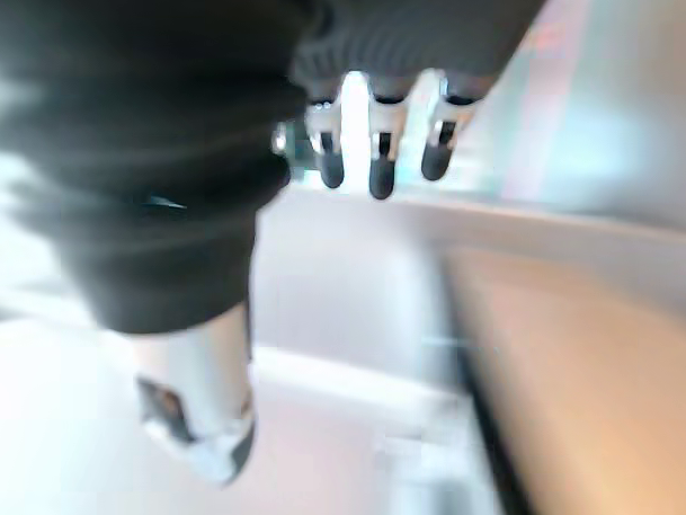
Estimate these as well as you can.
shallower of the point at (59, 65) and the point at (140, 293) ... the point at (59, 65)
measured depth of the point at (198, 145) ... 7.1 cm
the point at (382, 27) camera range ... 6.5 cm
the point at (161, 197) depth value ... 9.2 cm
